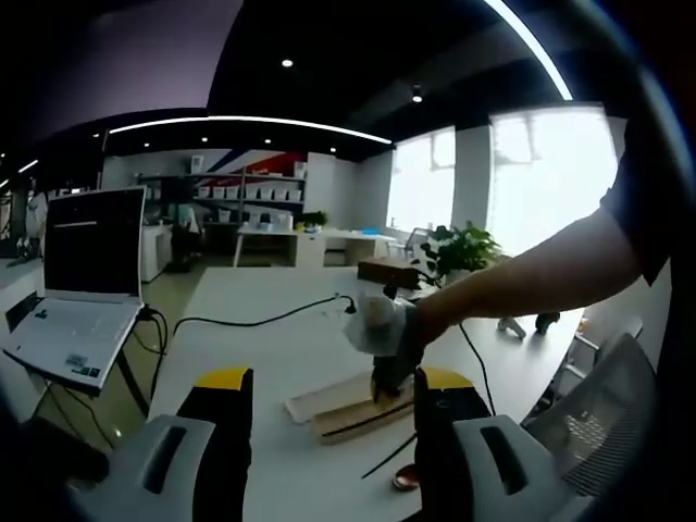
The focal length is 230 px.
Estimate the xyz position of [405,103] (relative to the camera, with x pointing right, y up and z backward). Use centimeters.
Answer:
(98.9, 247.4, -282.2)

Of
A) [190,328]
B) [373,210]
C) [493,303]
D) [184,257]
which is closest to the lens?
[493,303]

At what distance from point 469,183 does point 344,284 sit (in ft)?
8.852

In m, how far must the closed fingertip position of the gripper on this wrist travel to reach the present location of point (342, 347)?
0.445

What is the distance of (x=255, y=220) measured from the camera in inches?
205.52

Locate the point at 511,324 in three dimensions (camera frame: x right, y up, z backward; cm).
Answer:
(61.2, -21.6, -63.7)

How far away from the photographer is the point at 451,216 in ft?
10.075

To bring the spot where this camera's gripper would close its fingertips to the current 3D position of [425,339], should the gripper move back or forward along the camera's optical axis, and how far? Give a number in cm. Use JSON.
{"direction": "forward", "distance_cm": 13.5}

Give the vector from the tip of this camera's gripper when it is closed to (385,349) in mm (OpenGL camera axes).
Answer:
(52, -45, -118)

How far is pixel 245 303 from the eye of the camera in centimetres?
71.9

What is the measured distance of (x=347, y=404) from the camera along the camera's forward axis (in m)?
0.350

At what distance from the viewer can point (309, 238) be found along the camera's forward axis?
3.205 m

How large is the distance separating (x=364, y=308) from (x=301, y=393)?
0.806ft

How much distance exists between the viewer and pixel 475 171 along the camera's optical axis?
2560mm

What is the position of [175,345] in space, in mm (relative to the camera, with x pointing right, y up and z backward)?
(-394, -193, -420)

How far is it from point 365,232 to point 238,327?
3.795 m

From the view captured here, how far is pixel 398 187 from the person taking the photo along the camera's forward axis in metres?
4.456

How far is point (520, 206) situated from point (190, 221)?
5.290 metres

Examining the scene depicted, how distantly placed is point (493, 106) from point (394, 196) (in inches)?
112.12

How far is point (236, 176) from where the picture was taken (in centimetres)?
504.7

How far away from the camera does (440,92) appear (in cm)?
224.7

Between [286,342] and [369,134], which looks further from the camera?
[369,134]

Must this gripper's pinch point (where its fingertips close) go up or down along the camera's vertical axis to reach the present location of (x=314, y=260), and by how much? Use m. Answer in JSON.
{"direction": "up", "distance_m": 0.105}

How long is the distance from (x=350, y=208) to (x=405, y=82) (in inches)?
162.82

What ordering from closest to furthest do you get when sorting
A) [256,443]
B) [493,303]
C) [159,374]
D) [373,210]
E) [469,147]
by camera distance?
1. [493,303]
2. [256,443]
3. [159,374]
4. [469,147]
5. [373,210]

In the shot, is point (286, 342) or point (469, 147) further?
point (469, 147)

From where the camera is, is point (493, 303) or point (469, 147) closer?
point (493, 303)
